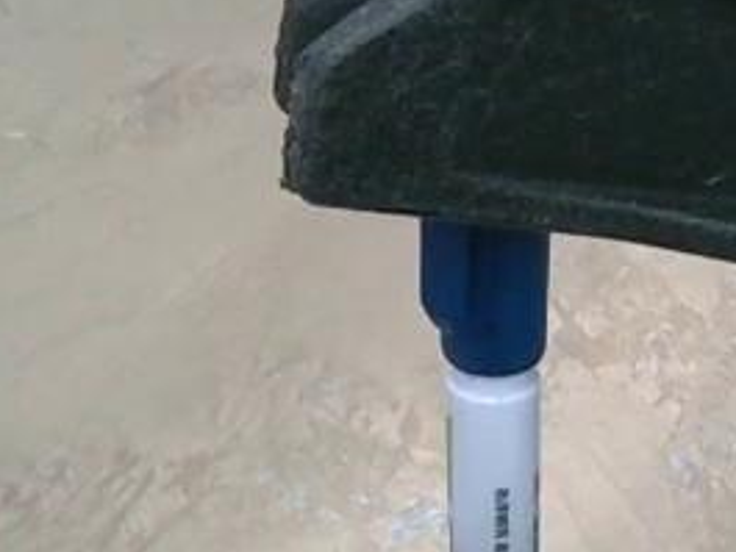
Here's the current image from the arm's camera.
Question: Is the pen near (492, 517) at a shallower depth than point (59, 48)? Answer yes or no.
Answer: Yes.

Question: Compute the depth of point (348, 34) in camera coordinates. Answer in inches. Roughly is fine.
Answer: 4 inches.

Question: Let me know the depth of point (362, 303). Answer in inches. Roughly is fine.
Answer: 22 inches.

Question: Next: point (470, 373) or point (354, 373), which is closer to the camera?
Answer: Point (470, 373).

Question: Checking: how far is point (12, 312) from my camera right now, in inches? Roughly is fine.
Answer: 21 inches.

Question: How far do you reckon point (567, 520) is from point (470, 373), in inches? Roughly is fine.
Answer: 15 inches.

